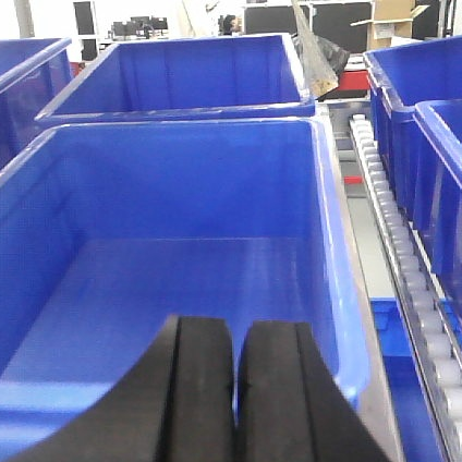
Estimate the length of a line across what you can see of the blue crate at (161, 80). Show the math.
True size ≈ 35.5 cm
Endpoints: (69, 84), (302, 74)
Apparent size = √((302 − 69)² + (84 − 74)²) = 233 px
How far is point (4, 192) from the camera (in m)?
0.523
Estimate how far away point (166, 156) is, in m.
0.657
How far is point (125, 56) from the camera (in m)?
1.094
